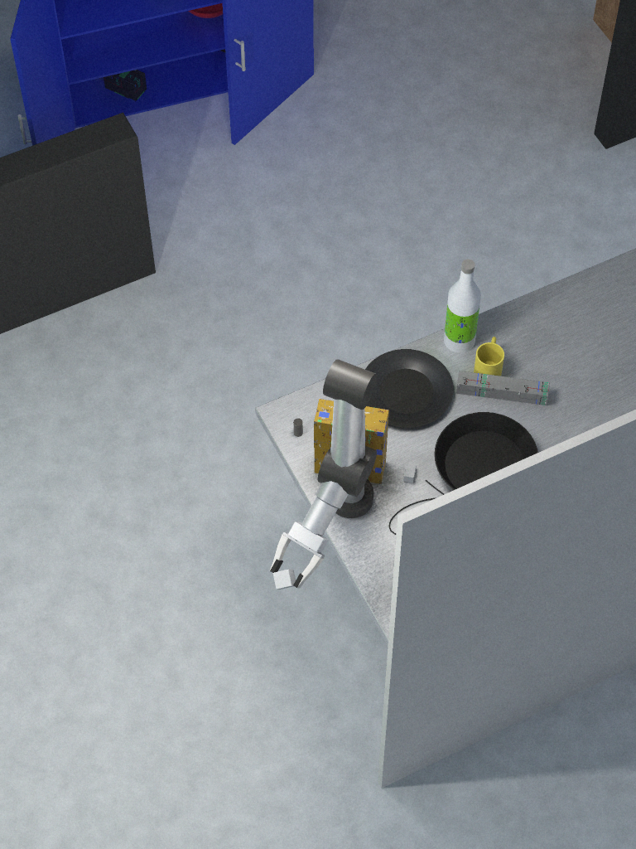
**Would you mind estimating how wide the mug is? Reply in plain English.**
The span of the mug from edge to edge is 7 cm.

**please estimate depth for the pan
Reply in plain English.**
The pan is at a depth of 408 cm.

